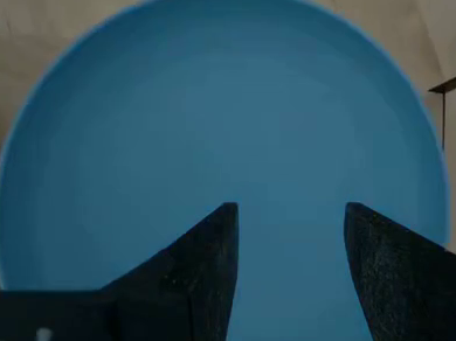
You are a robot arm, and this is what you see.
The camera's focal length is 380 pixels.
Is the light blue plate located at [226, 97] less than 26cm away from the gripper tips or not? Write 1 for yes and 0 for no.

1

